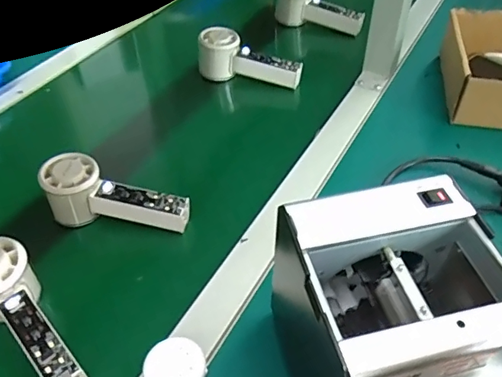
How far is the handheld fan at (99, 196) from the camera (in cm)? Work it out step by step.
Endpoints: (43, 190), (189, 198)
Actual span ~ 15.5 cm
Span in the image = sqrt((189 - 43)**2 + (198 - 190)**2) = 146 px
Focal length ~ 470 px
Distance from the camera = focal length * actual span / span in the image = 470 * 15.5 / 146 = 49.9 cm
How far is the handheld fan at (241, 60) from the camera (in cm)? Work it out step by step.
Endpoints: (198, 53), (302, 64)
Actual span ~ 15.4 cm
Span in the image = sqrt((302 - 198)**2 + (64 - 53)**2) = 105 px
Distance from the camera = focal length * actual span / span in the image = 470 * 15.4 / 105 = 68.9 cm
